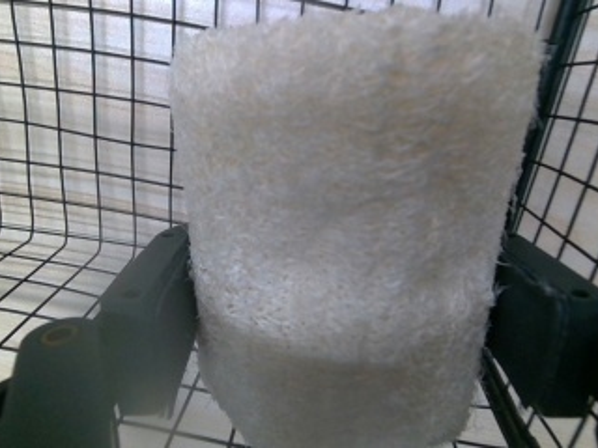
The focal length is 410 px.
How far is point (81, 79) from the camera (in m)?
0.132
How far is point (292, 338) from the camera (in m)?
0.066
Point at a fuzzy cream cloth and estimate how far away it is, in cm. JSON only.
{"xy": [350, 232], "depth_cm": 5.7}
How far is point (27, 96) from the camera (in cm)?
13.6
